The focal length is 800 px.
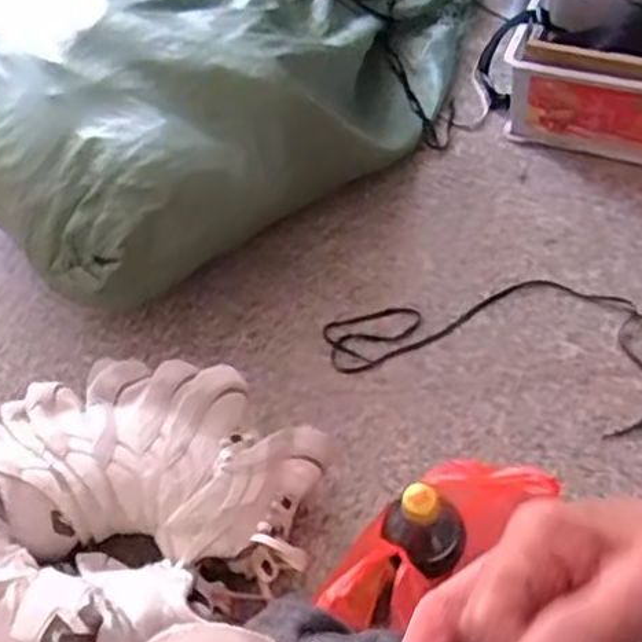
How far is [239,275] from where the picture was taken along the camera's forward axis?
3.787 feet

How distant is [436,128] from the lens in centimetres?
128.9

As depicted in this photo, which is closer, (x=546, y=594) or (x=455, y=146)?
(x=546, y=594)

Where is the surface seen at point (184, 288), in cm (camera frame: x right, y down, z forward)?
(-19.5, -4.8, 115.0)

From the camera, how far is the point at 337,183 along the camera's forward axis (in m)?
1.196

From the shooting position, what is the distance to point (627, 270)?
1092mm

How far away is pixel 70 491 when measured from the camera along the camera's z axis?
86.7 cm

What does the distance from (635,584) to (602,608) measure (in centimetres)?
1.4

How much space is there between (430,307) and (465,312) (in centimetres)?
4.7

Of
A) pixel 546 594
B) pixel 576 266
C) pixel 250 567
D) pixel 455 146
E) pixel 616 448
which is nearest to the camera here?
pixel 546 594

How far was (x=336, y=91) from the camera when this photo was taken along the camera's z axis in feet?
3.863

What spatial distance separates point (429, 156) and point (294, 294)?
331 millimetres

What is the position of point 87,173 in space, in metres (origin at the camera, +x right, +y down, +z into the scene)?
(-0.289, -0.182, 0.986)

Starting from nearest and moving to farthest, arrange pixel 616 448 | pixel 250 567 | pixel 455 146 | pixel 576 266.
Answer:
pixel 250 567, pixel 616 448, pixel 576 266, pixel 455 146

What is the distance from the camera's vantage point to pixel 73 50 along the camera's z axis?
107.1 centimetres

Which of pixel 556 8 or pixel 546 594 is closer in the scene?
pixel 546 594

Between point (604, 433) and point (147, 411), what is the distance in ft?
1.756

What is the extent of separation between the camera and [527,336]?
41.31 inches

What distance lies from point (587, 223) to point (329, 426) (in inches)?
19.21

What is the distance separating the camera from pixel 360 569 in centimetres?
69.8

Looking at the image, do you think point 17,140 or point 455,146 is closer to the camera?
point 17,140

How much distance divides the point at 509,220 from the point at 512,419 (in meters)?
0.324

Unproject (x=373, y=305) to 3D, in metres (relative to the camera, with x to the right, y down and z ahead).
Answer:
(0.073, -0.022, 1.119)
